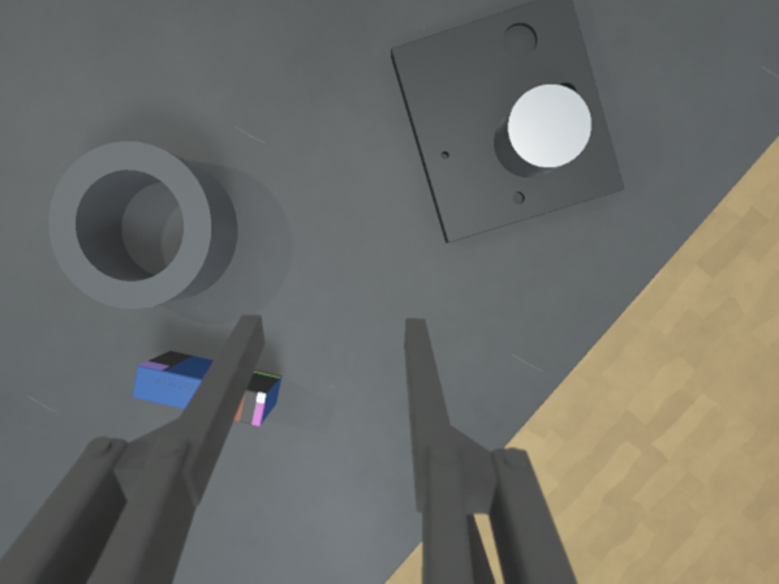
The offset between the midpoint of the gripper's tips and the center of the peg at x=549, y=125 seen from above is 16.1 cm.
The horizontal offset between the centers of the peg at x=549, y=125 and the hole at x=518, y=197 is 4.1 cm.
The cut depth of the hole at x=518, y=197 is 0.5 cm.
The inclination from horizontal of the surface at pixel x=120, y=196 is 90 degrees.
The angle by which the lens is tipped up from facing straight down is 6 degrees.
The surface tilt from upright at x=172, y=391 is 90 degrees.
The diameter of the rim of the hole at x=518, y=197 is 0.9 cm.
